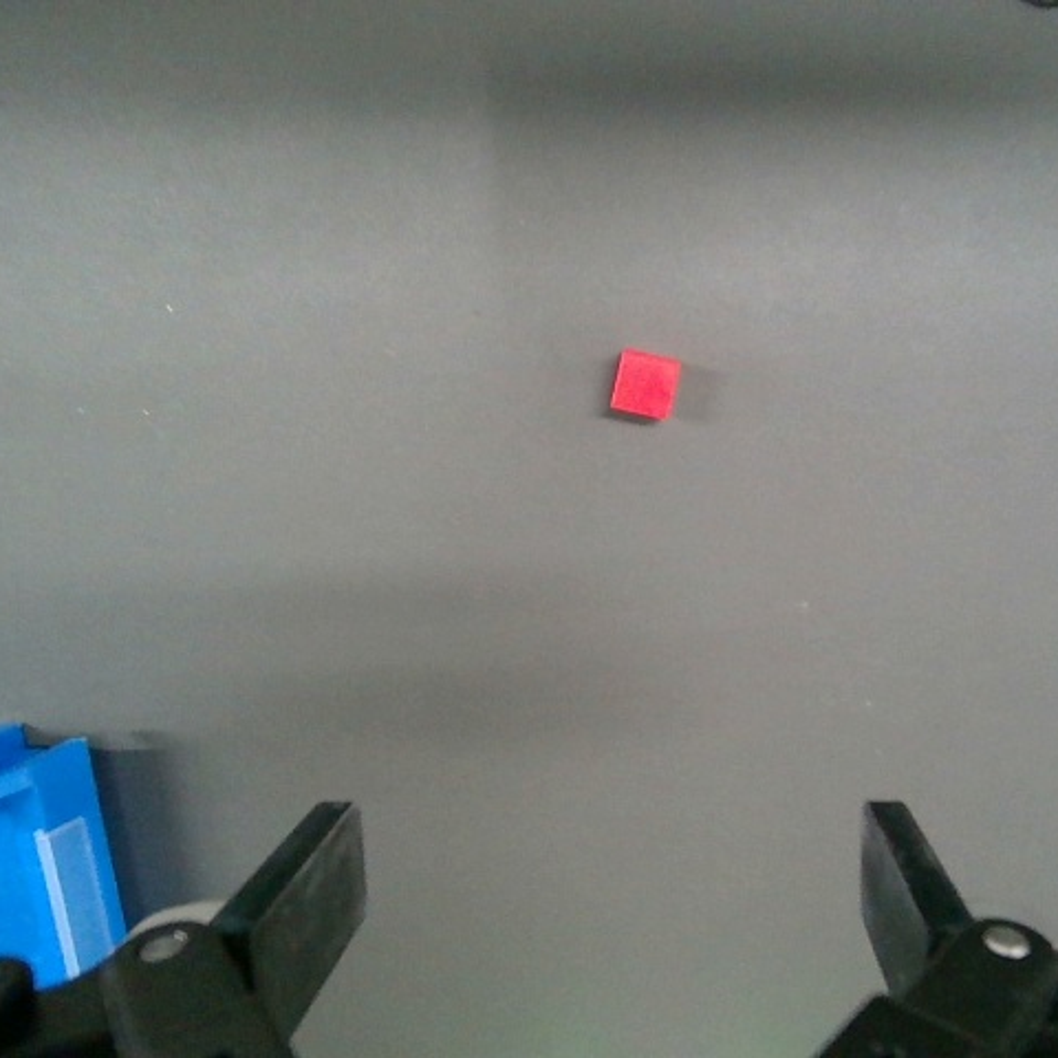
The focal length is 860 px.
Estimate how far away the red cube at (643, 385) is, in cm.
54.4
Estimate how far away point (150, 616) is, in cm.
58.1
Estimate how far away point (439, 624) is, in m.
0.581
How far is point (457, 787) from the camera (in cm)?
60.7
